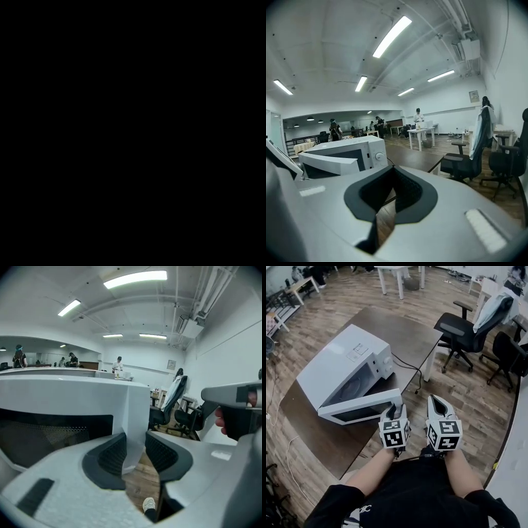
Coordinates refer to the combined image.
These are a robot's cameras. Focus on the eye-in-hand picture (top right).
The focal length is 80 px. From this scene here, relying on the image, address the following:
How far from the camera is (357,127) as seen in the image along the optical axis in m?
5.304

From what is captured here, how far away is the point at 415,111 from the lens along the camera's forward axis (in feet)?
18.630

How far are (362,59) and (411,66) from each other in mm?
2084

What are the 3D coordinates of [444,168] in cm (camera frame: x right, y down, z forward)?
(60.7, 48.4, 86.0)

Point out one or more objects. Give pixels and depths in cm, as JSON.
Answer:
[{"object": "microwave", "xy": [350, 151], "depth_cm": 35.3}]

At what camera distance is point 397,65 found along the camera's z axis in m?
2.495

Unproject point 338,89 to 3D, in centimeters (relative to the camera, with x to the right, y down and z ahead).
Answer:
(-334.0, -234.3, 344.4)

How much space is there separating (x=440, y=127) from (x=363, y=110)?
16.220ft

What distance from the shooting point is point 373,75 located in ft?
10.649

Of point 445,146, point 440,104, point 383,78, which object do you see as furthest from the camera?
point 440,104

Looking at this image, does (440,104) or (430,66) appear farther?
(440,104)

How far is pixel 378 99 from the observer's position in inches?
202.87

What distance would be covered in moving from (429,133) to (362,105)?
15.459 feet

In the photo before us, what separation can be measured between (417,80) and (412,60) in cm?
141.8

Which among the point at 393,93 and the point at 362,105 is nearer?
the point at 362,105

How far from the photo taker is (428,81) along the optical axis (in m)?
3.083

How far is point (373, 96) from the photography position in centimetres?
491.5

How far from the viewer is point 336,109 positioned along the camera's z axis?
3.546 metres
